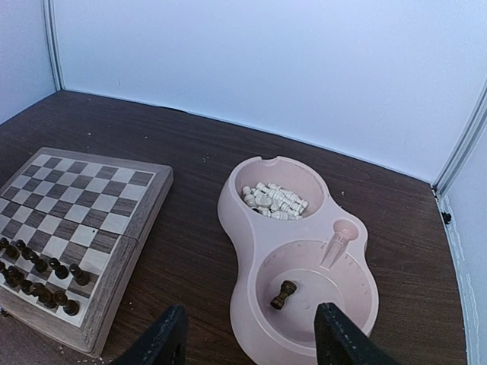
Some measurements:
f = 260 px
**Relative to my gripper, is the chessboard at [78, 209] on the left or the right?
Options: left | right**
left

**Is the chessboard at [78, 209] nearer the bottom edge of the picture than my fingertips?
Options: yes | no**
no

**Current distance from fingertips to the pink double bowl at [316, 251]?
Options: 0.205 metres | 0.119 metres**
0.205 metres

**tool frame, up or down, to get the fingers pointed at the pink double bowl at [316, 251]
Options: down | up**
down

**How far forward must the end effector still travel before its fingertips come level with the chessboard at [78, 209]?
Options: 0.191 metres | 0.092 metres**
0.191 metres

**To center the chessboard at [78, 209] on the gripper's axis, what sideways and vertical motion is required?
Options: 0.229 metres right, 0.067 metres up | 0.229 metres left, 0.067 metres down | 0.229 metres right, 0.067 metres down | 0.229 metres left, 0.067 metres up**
0.229 metres left, 0.067 metres down

